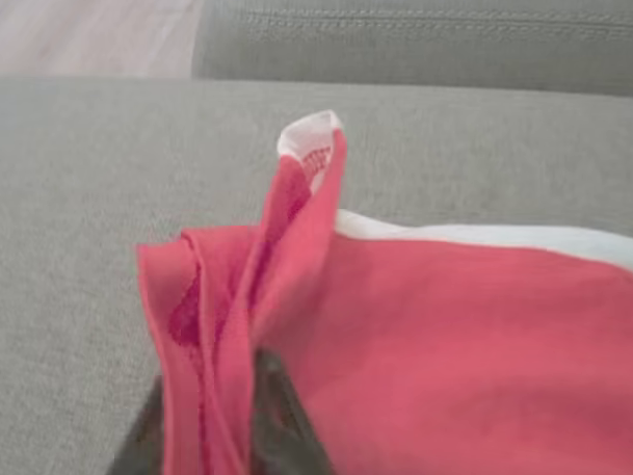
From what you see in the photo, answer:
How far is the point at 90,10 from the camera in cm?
113.4

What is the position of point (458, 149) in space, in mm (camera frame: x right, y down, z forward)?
(60, -36, 245)

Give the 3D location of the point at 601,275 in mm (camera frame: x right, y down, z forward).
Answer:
(75, 11, 152)

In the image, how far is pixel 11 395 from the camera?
0.163 meters

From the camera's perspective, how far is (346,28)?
0.405 meters

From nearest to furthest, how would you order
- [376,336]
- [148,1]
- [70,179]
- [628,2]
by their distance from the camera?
[376,336]
[70,179]
[628,2]
[148,1]

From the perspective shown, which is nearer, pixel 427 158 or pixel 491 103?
pixel 427 158

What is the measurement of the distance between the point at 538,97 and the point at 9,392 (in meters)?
0.268

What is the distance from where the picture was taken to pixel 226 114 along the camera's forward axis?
273 millimetres

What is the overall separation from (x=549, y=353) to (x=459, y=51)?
11.88 inches

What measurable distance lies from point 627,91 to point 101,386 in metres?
0.380

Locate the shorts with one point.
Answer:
(536, 410)

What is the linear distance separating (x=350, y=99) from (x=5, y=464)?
22.7 centimetres

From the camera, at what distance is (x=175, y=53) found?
101.8cm

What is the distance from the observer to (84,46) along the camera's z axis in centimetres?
105.5

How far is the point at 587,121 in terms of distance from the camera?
0.259 metres

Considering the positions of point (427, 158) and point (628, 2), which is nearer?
point (427, 158)

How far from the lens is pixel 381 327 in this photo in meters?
0.150
